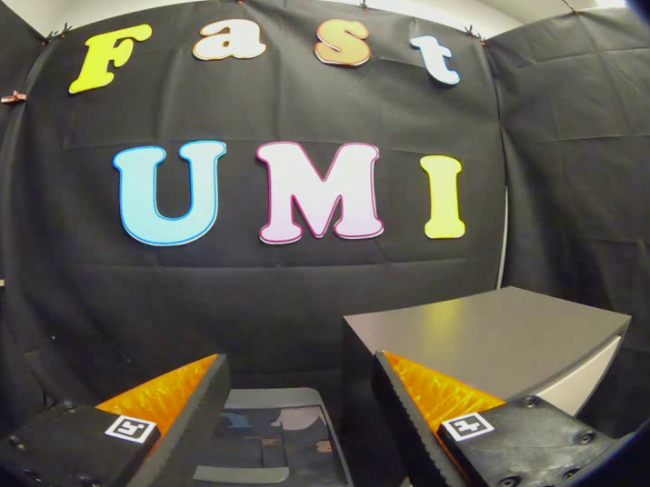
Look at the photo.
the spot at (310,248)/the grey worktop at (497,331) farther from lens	The spot at (310,248).
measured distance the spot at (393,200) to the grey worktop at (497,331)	58.6 centimetres.
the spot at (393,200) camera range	86.3 centimetres.
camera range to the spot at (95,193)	64.4 centimetres.
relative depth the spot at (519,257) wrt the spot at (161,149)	26.5 centimetres.
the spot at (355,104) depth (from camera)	81.9 centimetres.
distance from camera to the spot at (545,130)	79.5 centimetres.
